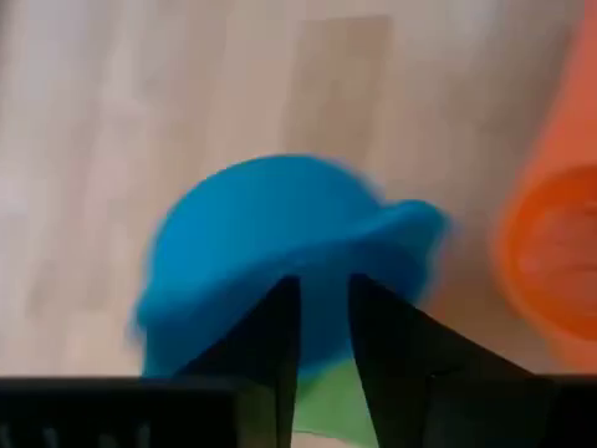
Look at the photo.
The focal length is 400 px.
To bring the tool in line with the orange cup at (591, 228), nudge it right.
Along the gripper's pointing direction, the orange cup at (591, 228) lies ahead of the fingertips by 3.5 cm.
